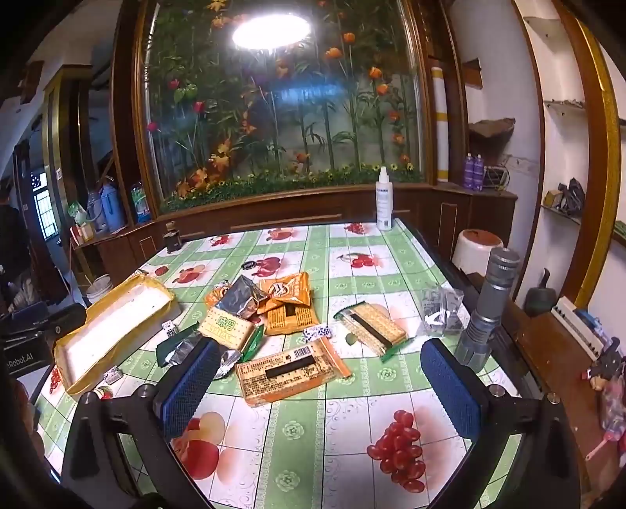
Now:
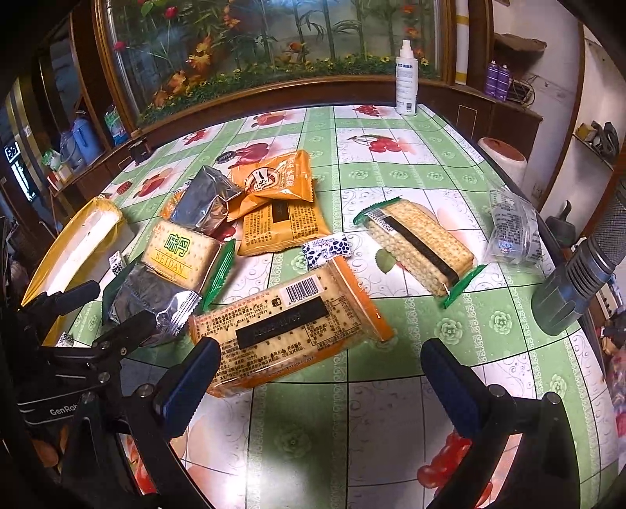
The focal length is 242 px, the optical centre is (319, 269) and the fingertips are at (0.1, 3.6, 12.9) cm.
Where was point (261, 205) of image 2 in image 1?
[278, 305]
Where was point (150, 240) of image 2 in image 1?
[201, 318]
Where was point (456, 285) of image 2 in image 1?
[390, 349]
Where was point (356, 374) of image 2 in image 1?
[330, 395]
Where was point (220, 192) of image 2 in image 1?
[253, 295]
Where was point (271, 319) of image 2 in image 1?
[285, 365]
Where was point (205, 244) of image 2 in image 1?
[246, 325]
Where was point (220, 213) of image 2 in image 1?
[252, 308]
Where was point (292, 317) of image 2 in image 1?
[296, 364]
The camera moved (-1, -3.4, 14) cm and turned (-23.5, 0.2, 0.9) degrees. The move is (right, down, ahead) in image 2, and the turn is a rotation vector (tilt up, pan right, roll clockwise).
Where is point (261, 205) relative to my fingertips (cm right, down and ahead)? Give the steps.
Match in image 1: (278, 305)
Lens distortion: too large to triangulate
Depth by eye: about 21.9 cm
Right of the camera: about -5.5 cm
Down from the camera: about -6.1 cm
From the fingertips = (right, down, depth) - fingertips = (-5.5, -6.1, 21.9) - (0.1, 3.6, 12.9) = (-5.6, -9.7, 9.0) cm
Between the fingers? no
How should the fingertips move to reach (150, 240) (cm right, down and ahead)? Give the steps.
Match in image 1: (201, 318)
Lens distortion: too large to triangulate
Depth by eye: about 19.3 cm
Right of the camera: about -16.6 cm
Down from the camera: about -2.8 cm
From the fingertips = (right, down, depth) - fingertips = (-16.6, -2.8, 19.3) - (0.1, 3.6, 12.9) = (-16.7, -6.4, 6.4) cm
Between the fingers? no
